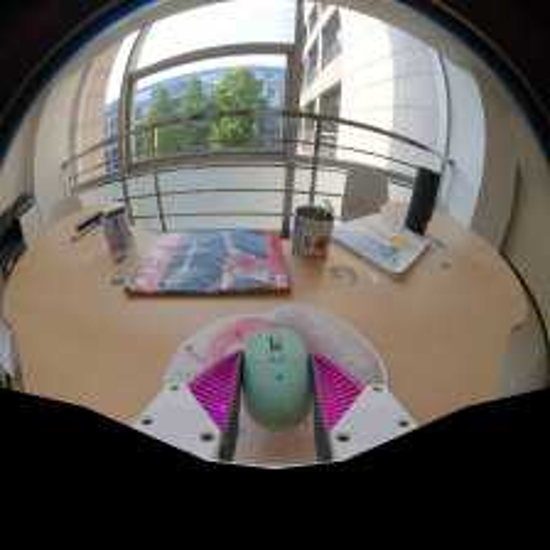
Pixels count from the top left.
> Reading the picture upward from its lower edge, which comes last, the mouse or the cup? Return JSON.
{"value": "the cup"}
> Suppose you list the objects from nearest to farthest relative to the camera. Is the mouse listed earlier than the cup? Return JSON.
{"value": "yes"}
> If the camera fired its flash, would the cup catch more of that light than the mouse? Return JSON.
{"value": "no"}
